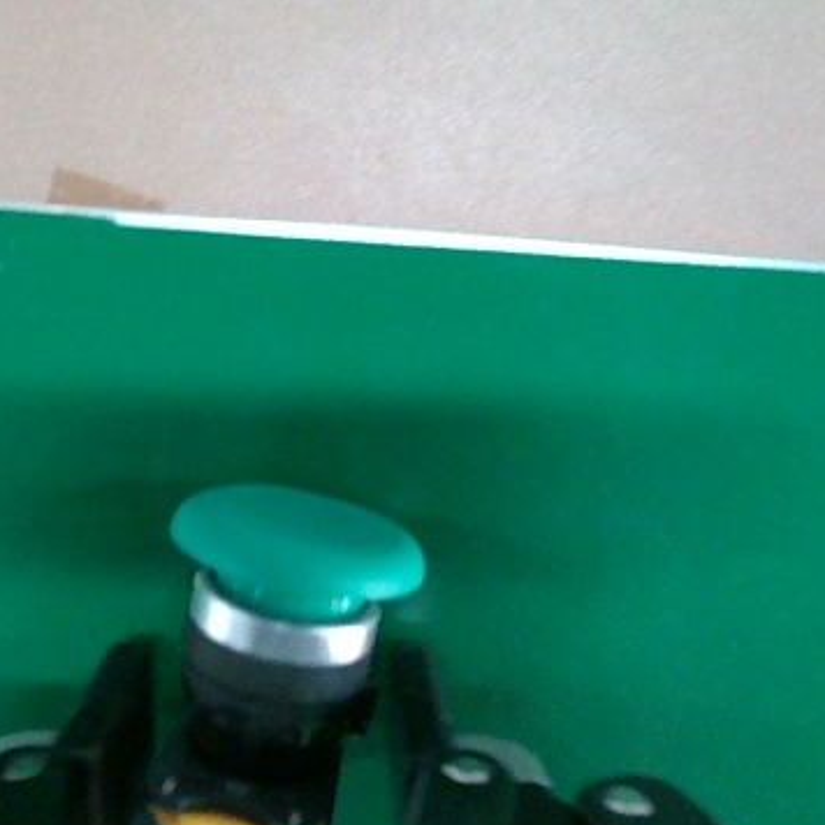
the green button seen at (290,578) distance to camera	12.2 centimeters.
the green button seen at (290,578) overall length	3.8 centimeters.
